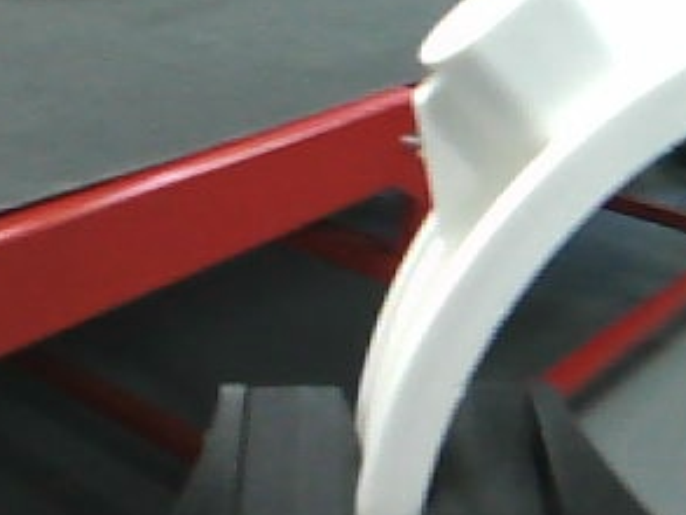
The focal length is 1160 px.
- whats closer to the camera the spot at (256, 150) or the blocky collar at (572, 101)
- The blocky collar at (572, 101)
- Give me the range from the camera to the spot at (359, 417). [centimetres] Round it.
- 11 centimetres
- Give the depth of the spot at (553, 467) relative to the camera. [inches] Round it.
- 4 inches
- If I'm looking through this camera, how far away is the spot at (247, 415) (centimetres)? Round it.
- 11 centimetres
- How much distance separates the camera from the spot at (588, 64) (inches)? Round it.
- 4 inches
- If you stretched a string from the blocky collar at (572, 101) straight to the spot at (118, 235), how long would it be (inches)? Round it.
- 34 inches
